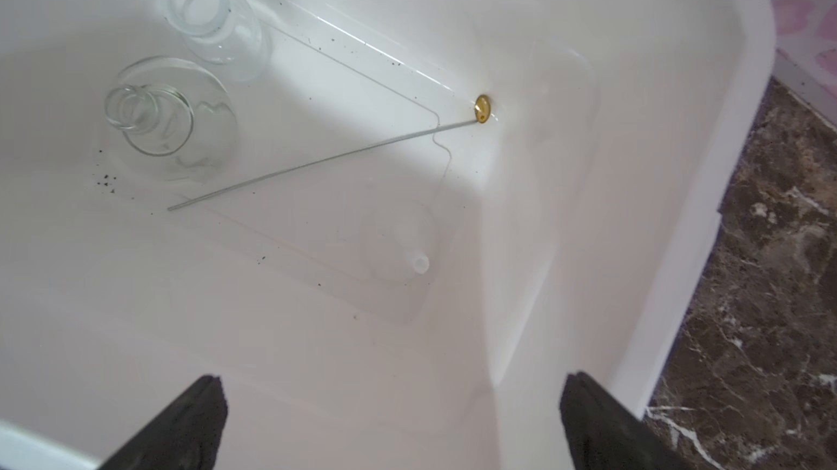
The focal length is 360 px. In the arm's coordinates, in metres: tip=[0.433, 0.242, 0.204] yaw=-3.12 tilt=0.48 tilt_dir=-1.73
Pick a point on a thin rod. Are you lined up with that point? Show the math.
Thin rod: at (334, 157)
Going straight down, the gripper lands at: (364, 259)
Offset right in the picture: about -0.022 m
Offset up in the picture: about 0.075 m
Picture right, in the arm's axes = (cos(yaw), sin(yaw)) = (cos(-3.12), sin(-3.12)) = (-1.000, -0.022)
Picture up, in the arm's axes = (-sin(yaw), cos(yaw)) = (0.022, -1.000)
Move = offset right * picture right + offset up * picture up = -0.022 * (-1.000, -0.022) + 0.075 * (0.022, -1.000) = (0.024, -0.075) m
New position = tip + move = (0.433, 0.242) + (0.024, -0.075) = (0.457, 0.167) m
Distance to move = sqrt(0.024^2 + (-0.075)^2) = 0.079 m
Lined up (within 0.02 m)? 0.079 >= 0.02, so no
